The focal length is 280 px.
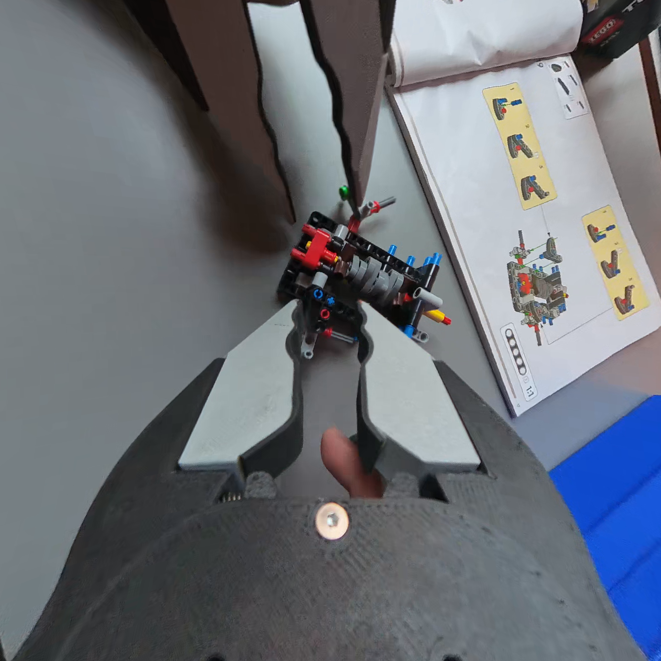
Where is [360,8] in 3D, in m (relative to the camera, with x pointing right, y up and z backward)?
(0.011, 0.118, -0.102)

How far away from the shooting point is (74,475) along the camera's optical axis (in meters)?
0.146

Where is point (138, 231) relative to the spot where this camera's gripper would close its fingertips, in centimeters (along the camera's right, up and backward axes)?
(-10.9, 4.2, -0.5)

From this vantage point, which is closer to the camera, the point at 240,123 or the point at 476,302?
the point at 240,123

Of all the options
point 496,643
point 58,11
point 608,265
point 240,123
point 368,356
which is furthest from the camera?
point 608,265

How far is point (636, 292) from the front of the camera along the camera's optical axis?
0.255 meters

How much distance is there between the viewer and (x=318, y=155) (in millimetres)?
187

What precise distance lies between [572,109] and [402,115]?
17.0 centimetres

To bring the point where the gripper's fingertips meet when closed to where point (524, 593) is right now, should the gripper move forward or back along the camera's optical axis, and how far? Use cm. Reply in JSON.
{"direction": "back", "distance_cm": 11.1}

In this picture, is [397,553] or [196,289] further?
[196,289]

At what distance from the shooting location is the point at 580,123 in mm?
245

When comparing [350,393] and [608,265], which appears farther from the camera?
[608,265]

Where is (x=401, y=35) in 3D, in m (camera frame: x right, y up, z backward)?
(0.048, 0.201, -0.189)

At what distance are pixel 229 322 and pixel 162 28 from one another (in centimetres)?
12.4

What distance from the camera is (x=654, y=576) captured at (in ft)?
0.441

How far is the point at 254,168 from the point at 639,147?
0.372 m

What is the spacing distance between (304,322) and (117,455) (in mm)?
125

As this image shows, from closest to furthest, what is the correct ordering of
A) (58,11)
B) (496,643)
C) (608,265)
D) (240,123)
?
(496,643)
(240,123)
(58,11)
(608,265)

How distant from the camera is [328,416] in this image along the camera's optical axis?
183mm

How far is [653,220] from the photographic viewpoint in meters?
0.273

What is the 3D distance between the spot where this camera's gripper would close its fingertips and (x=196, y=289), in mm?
81

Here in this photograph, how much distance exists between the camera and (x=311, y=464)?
178mm

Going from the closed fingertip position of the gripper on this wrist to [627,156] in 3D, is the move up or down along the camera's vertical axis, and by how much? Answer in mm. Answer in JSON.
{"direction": "up", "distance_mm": 154}

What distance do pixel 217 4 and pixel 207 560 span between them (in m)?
0.158

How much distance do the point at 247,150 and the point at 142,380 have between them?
0.133m

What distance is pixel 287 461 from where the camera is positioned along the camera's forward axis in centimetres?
7.3

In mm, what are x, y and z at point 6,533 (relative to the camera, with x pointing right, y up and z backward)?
(-161, -100, -137)
